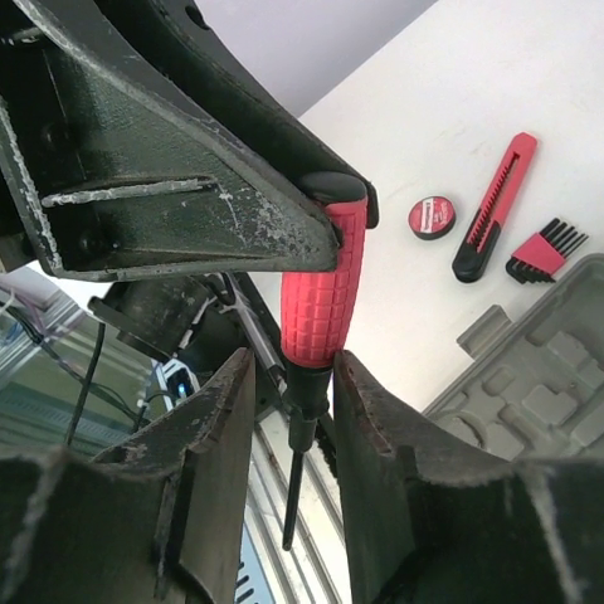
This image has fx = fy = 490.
- Drag the round red disc horizontally toward the nearest side edge of the frame. Which of its sides is at the back, right or left?
- left
- Should someone who says the round red disc appears left of the gripper in the wrist camera view be corrected?
- yes
